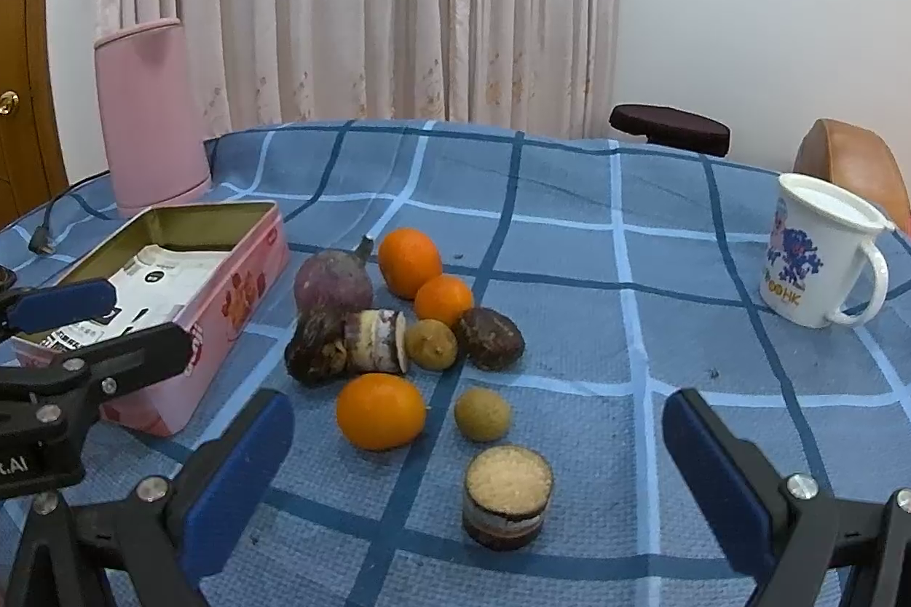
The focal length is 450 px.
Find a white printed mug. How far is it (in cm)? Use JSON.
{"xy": [819, 252], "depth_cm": 24.4}
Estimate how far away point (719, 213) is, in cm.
39.0
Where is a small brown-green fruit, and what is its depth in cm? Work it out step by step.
Location: (480, 413)
Endpoints: (454, 414), (513, 414)
Apparent size = 513 − 454 = 59 px
Actual size ≈ 2.7 cm
Depth = focal length × actual size / apparent size = 450 × 2.7 / 59 = 20.6 cm
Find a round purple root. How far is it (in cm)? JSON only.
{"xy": [333, 282], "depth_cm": 24.2}
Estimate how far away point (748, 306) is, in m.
0.295
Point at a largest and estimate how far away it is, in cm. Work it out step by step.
Location: (409, 262)
Endpoints: (385, 281), (430, 238)
Apparent size = √((430 − 385)² + (281 − 238)²) = 62 px
Actual size ≈ 4.0 cm
Depth = focal length × actual size / apparent size = 450 × 4.0 / 62 = 29.0 cm
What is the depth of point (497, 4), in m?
1.596
